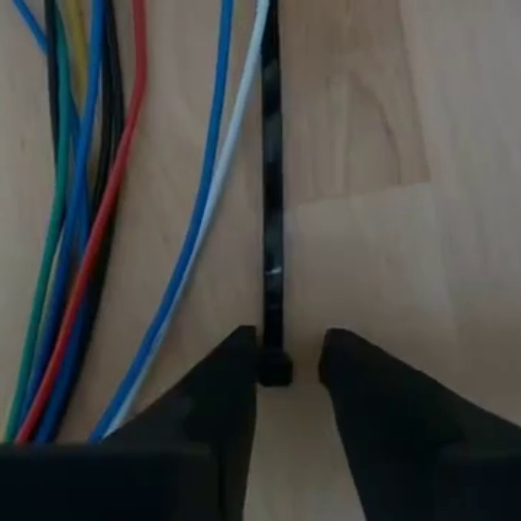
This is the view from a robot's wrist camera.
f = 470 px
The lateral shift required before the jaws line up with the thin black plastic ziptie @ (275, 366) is 0.6 centimeters left.
